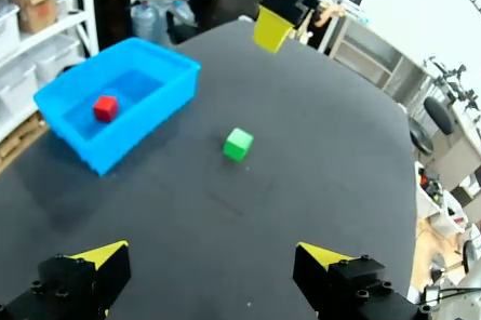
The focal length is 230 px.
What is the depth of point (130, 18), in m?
1.472
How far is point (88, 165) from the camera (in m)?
0.290
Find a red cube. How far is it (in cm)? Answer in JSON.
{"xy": [107, 105], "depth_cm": 32.0}
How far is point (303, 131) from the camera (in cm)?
40.2
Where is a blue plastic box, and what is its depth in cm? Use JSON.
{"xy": [152, 80], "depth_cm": 41.2}
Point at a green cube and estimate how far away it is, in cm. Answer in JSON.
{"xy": [237, 146], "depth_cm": 31.7}
